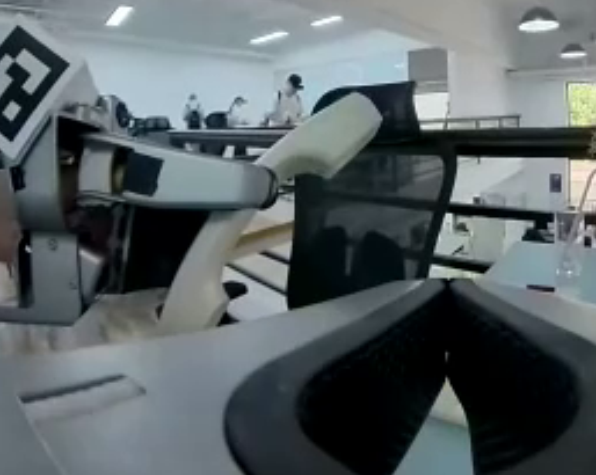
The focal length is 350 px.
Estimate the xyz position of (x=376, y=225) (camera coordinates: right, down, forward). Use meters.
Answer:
(0.193, -0.024, 0.897)

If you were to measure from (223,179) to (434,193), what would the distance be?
67.2 cm

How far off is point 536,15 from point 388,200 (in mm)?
3618

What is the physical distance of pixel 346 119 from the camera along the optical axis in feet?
0.71

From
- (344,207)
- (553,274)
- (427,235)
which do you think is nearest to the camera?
(553,274)

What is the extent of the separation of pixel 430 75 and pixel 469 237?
267.2 cm

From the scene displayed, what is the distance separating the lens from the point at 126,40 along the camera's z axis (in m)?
4.97

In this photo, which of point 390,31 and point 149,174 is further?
point 390,31

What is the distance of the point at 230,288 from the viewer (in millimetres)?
1027

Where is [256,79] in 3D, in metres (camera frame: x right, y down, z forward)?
(-0.856, -2.629, 5.946)

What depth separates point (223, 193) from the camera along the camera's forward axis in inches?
8.13

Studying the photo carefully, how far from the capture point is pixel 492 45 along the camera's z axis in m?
4.51

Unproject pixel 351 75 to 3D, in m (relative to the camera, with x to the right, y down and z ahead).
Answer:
(0.752, -2.627, 5.402)

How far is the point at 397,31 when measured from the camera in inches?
153.05

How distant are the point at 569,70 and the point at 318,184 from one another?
596.0 cm

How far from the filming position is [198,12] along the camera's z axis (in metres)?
5.01

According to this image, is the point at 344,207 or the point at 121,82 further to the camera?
the point at 121,82

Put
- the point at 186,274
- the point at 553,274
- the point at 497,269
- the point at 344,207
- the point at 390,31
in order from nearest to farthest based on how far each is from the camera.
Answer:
the point at 186,274, the point at 553,274, the point at 497,269, the point at 344,207, the point at 390,31

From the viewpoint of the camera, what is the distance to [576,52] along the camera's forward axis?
3859 mm

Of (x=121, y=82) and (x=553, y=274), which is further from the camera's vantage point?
(x=121, y=82)

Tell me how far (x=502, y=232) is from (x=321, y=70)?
4.07 m

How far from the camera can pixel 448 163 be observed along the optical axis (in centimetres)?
74.4

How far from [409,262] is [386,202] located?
6.32 inches
